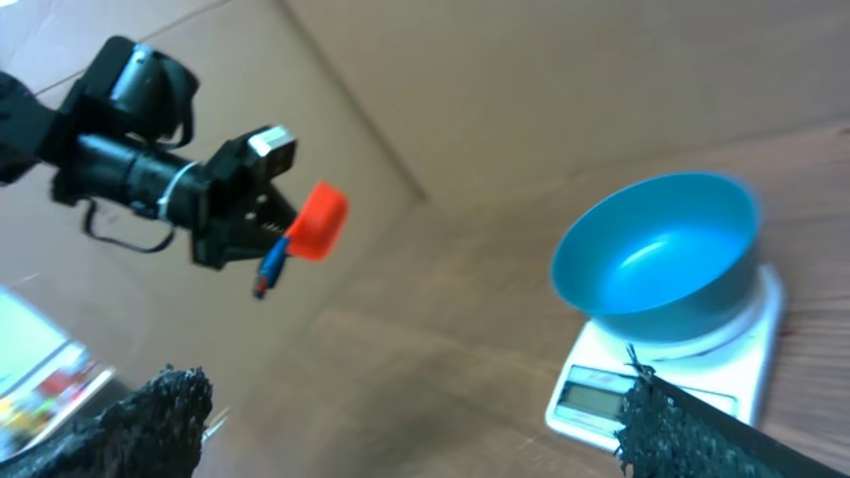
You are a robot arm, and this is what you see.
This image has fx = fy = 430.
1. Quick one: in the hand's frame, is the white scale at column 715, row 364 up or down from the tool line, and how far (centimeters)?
Move 15 centimeters down.
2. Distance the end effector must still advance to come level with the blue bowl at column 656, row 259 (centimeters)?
Around 30 centimeters forward.
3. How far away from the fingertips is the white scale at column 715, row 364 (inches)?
About 13 inches straight-line.
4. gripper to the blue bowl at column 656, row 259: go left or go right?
Looks like right.
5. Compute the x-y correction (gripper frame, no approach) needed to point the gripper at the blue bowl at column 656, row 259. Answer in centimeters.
The gripper should go 22 centimeters right and 12 centimeters down.
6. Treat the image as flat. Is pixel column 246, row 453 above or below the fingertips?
Pixel column 246, row 453 appears below the fingertips in the image.
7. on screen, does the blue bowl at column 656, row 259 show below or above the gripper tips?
The blue bowl at column 656, row 259 appears above the gripper tips in the picture.
